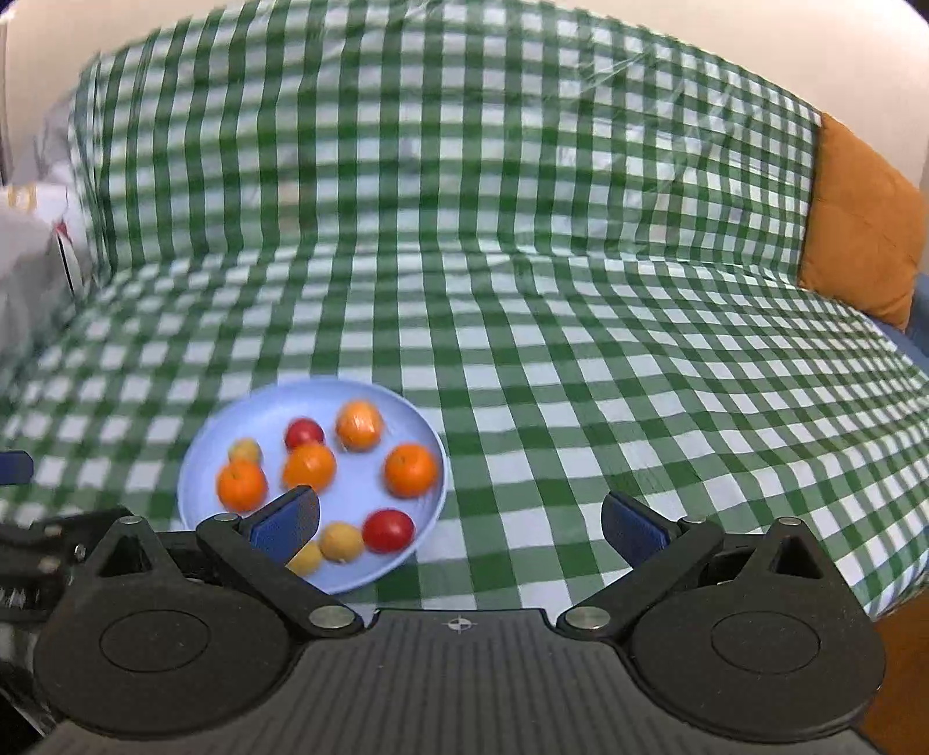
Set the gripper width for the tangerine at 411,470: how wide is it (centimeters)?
Just about 3.8 cm.
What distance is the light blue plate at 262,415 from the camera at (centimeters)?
Approximately 34.0 cm.
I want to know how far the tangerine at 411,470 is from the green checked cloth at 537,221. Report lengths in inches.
The distance is about 19.8 in.
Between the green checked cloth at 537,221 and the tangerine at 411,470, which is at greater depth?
The green checked cloth lies farther out.
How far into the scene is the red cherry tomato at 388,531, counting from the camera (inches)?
Depth: 10.1 in.
